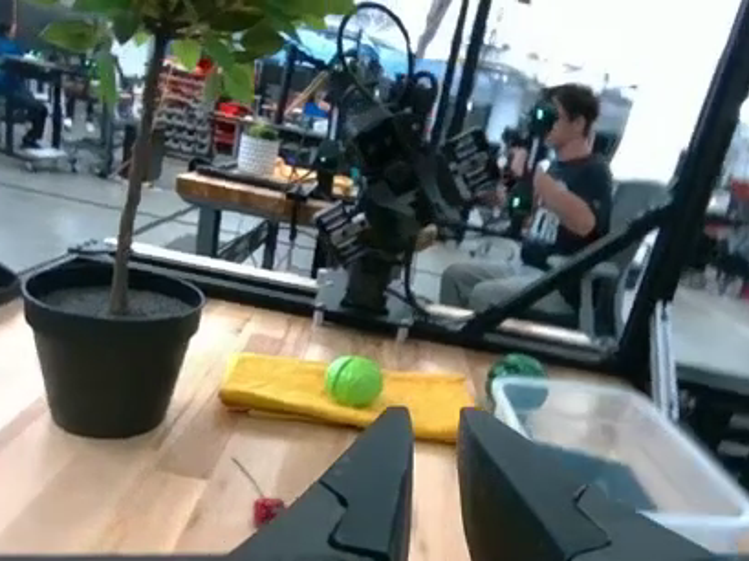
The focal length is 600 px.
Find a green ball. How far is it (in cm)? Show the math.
Position in the image: (352, 374)
Edges: (325, 381), (381, 381)
Size in pixels = 381 - 325 = 56 px
True size ≈ 5.1 cm
Distance = focal length · true size / size in pixels = 600 · 5.1 / 56 = 54.6 cm
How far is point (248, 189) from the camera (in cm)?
186.2
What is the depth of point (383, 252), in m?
0.740
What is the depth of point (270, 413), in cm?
50.7
